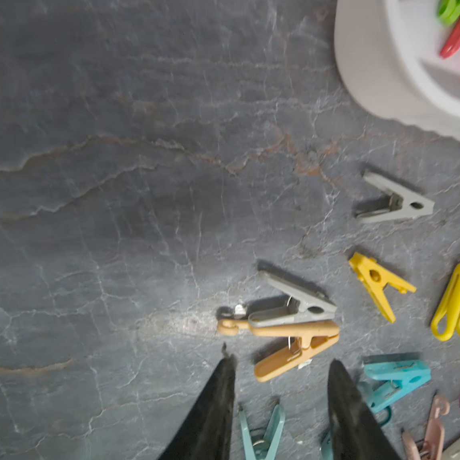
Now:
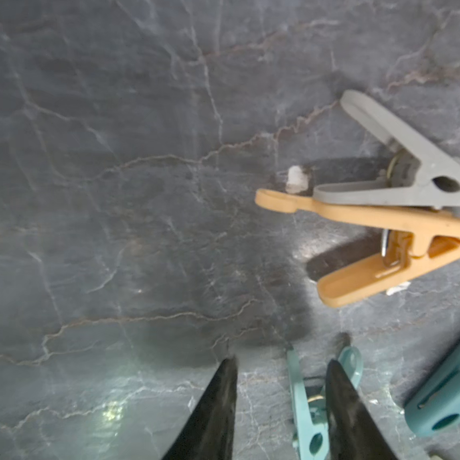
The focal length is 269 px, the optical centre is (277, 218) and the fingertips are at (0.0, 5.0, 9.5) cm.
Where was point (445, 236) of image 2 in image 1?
[319, 336]
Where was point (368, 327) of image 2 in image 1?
[289, 390]
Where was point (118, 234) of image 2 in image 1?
[141, 352]
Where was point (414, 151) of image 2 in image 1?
[296, 297]
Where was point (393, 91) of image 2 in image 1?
[286, 263]
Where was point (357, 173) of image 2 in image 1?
[273, 304]
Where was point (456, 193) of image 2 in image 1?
[322, 313]
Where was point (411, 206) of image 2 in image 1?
[299, 323]
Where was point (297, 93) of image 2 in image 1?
[237, 271]
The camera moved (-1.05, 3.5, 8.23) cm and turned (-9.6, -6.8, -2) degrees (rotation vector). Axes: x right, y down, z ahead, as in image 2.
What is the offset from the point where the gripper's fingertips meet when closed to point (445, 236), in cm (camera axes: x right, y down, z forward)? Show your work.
In image 1: (319, 336)
Lens distortion: small
Without the rotation = (319, 336) rotated by (9.6, 6.8, 2) degrees = (346, 289)
Disparity in x = 346 - 445 = -99 px
Pixels from centre = 346 - 277 = 69 px
Depth = (focal length × move right - pixels from centre × move ahead) / disparity = (269 × (-1.05) - 69 × 8.23) / (-99) = (-282.45 - 567.87) / (-99) = -850.32 / (-99) = 8.6 cm
Right of the camera = (x - centre x) × depth / focal length = (445 - 277) × 8.6 / 269 = 5.4 cm
Down from the camera = (y - centre y) × depth / focal length = (236 - 218) × 8.6 / 269 = 0.6 cm
From the fingertips = (right, down, depth) - fingertips = (5.4, 0.6, 8.6) - (0.0, 5.0, 9.5) = (5.4, -4.4, -0.9) cm
Between the fingers? no
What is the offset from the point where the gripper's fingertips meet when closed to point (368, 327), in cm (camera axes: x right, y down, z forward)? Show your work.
In image 1: (289, 390)
Lens distortion: small
Without the rotation = (289, 390) rotated by (9.6, 6.8, 2) degrees = (314, 334)
Disparity in x = 314 - 368 = -54 px
Pixels from centre = 314 - 277 = 37 px
Depth = (focal length × move right - pixels from centre × move ahead) / disparity = (269 × (-1.05) - 37 × 8.23) / (-54) = (-282.45 - 304.51) / (-54) = -586.96 / (-54) = 10.9 cm
Right of the camera ≈ 3.7 cm
Down from the camera ≈ 4.1 cm
From the fingertips = (right, down, depth) - fingertips = (3.7, 4.1, 10.9) - (0.0, 5.0, 9.5) = (3.7, -0.9, 1.4) cm
Between the fingers? no
